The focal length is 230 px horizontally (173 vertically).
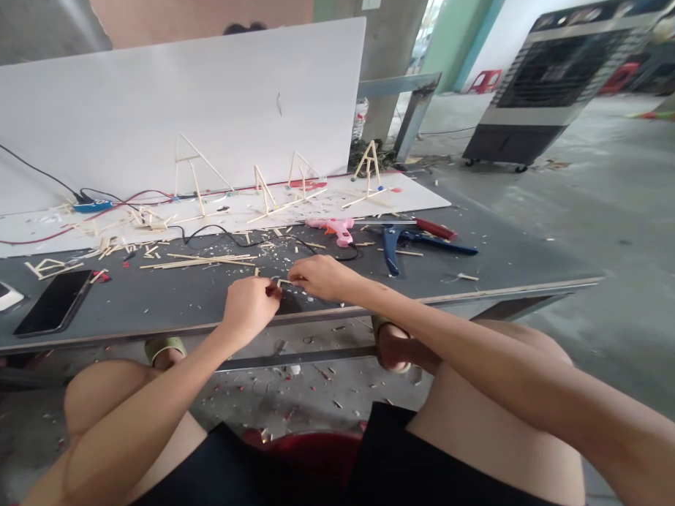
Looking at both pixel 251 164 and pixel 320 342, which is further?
pixel 320 342

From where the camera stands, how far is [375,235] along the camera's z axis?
53.5cm

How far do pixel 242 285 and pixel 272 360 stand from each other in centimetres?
56.4

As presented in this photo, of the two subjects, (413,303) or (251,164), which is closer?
(413,303)

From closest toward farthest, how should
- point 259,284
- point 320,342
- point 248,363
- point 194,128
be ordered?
point 259,284 < point 194,128 < point 248,363 < point 320,342

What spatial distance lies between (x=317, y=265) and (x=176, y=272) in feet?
0.947

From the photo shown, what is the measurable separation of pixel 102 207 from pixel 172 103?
452mm

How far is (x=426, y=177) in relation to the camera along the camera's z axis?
2.626 ft

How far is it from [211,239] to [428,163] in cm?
321.5

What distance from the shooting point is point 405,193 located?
27.23 inches

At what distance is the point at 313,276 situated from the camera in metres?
0.326

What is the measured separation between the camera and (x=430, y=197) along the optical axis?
0.675 m

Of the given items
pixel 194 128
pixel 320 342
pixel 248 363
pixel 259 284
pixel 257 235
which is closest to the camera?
pixel 259 284

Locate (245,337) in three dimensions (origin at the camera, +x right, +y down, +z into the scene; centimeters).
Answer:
(-11.1, 13.9, 26.6)

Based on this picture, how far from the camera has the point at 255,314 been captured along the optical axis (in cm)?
28.2

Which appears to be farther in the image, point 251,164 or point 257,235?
point 251,164

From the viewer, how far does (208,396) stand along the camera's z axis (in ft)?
2.552

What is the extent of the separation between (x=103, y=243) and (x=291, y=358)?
0.691m

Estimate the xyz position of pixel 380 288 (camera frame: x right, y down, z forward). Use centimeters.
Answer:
(5.0, 6.0, 32.9)

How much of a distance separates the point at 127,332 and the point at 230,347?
21.4 cm

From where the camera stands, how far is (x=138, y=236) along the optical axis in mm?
461

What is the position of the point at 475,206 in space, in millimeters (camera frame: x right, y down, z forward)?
(319, -153, 702)

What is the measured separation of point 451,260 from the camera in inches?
19.46
